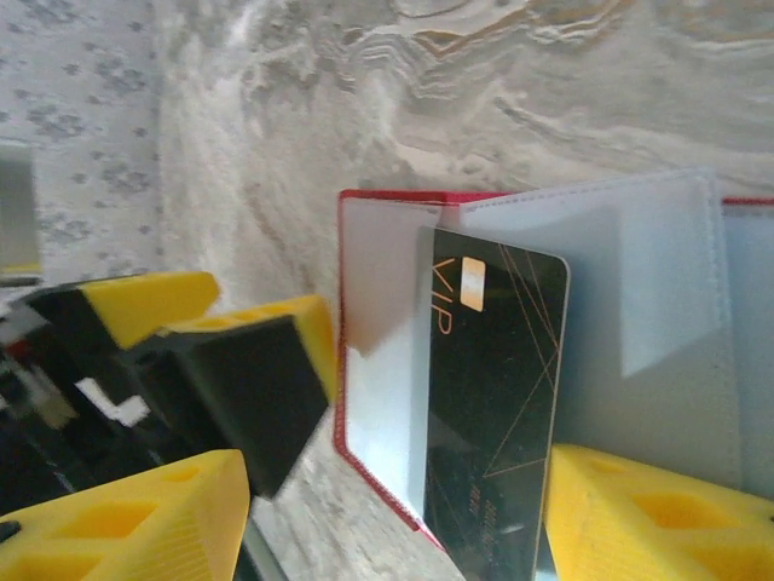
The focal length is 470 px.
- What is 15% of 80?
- It's 12.
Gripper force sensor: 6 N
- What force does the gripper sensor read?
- The gripper force sensor reads 6 N.
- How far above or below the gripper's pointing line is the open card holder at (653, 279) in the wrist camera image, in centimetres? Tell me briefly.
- 3.9 cm up.
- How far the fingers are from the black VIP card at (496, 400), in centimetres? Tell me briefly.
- 2.8 cm.
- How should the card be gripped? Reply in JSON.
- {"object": "card", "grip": "pinch by the long edges", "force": "light", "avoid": "bending it or scratching the chip"}
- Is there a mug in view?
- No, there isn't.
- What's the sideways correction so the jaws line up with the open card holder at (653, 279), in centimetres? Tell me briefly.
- 4.6 cm right, roughly.
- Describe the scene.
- An open holder with red edges and pale, translucent sleeves lies on a marbled grey and beige surface, with a dark card in it. Yellow gripper fingers reach in from the bottom of the view, and another black and yellow gripper is on the left. A pale floral pattern shows in the upper left corner.
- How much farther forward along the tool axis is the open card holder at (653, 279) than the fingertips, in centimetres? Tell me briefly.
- 0.6 cm ahead.
